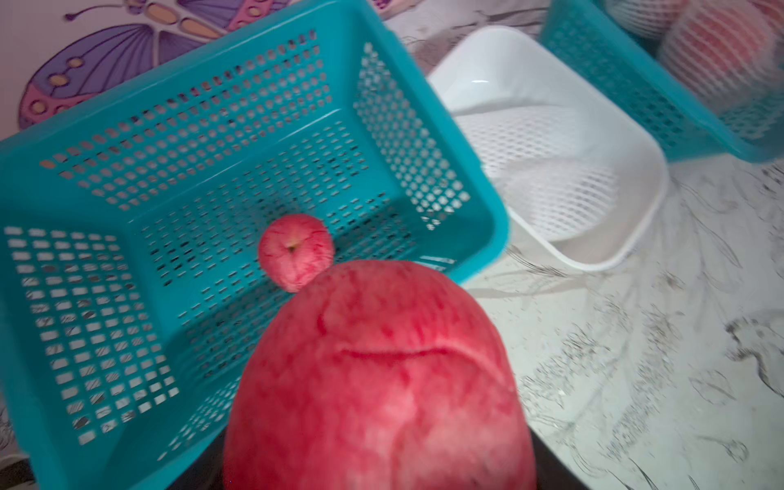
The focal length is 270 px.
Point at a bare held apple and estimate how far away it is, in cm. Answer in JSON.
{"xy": [377, 381], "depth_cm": 5.1}
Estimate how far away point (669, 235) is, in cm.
32.7
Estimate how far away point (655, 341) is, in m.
0.301
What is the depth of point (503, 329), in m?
0.297
